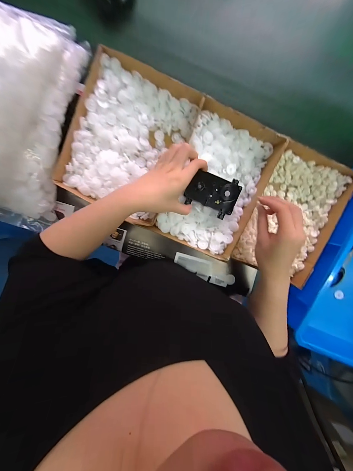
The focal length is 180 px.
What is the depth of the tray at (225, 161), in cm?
36.2
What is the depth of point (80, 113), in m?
0.327
